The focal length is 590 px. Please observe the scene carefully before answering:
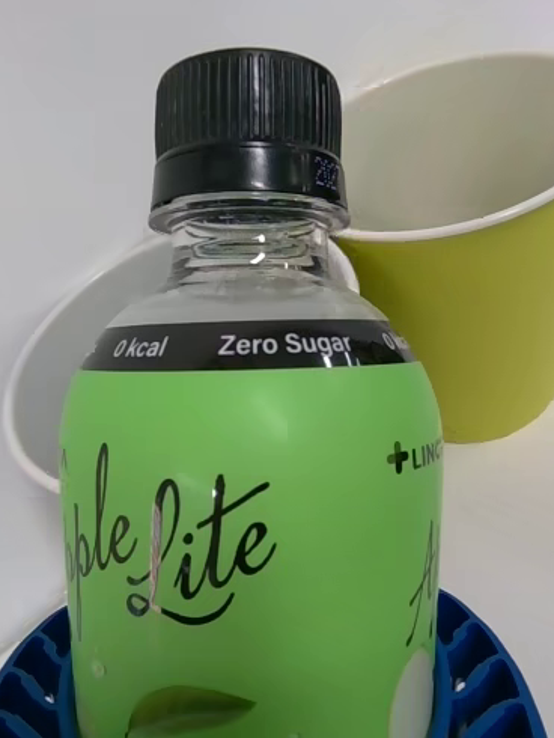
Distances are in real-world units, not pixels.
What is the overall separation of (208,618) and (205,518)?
13 mm

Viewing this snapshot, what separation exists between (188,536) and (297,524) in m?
0.01

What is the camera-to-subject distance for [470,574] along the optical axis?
1.351ft

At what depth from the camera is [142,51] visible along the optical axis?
0.36 metres

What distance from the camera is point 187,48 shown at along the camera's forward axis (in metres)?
0.37

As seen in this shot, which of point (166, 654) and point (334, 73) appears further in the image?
point (334, 73)

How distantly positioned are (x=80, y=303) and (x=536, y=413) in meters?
0.36

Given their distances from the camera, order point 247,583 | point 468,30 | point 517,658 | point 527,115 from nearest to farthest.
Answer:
point 247,583, point 517,658, point 527,115, point 468,30

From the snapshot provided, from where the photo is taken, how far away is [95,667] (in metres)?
0.08

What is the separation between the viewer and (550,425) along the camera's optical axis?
0.47 meters

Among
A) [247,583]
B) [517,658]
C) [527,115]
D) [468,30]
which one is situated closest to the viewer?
[247,583]

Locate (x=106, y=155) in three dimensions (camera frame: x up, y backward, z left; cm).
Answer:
(13.0, -36.7, 10.5)

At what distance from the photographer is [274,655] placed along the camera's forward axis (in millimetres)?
75

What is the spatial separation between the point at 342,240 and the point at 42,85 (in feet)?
0.62

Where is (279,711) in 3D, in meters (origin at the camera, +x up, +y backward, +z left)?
(-0.045, -0.076, 0.000)

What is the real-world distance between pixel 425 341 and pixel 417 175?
0.540 ft

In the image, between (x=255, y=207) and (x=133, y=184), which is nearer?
(x=255, y=207)

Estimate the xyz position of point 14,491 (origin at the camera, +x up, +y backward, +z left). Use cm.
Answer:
(-9.0, -42.4, 19.3)

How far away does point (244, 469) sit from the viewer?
7.5cm

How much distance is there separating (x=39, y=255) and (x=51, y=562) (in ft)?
0.84

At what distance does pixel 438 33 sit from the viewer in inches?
18.58

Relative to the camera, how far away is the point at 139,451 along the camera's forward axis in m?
0.08
